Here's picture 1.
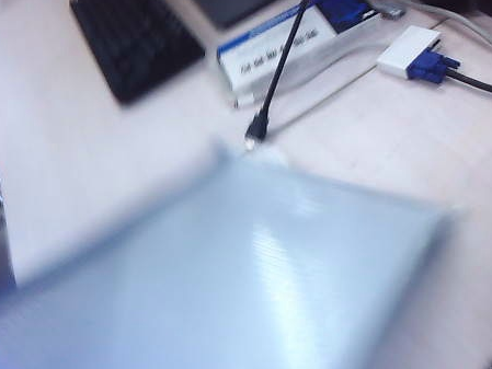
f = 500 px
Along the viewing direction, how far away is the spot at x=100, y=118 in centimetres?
about 69.3 centimetres

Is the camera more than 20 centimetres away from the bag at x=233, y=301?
yes

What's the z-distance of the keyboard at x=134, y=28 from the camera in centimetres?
about 74.3 centimetres

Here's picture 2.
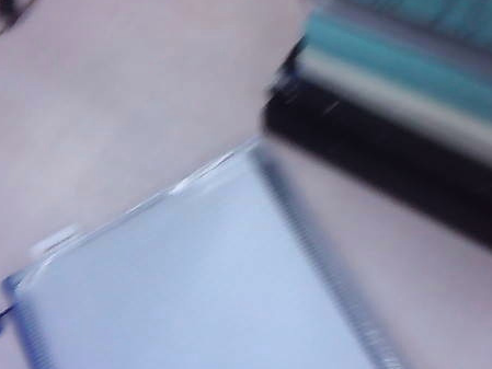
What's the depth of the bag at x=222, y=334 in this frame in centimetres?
about 37.4 centimetres

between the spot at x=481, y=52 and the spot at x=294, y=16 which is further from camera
the spot at x=294, y=16

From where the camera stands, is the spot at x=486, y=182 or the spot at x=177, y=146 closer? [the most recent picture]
the spot at x=486, y=182

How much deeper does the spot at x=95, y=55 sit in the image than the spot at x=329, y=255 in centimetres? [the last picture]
about 13.3 centimetres

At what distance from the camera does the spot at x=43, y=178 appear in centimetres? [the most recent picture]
about 46.4 centimetres

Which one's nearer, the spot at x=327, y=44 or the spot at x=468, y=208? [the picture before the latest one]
the spot at x=468, y=208

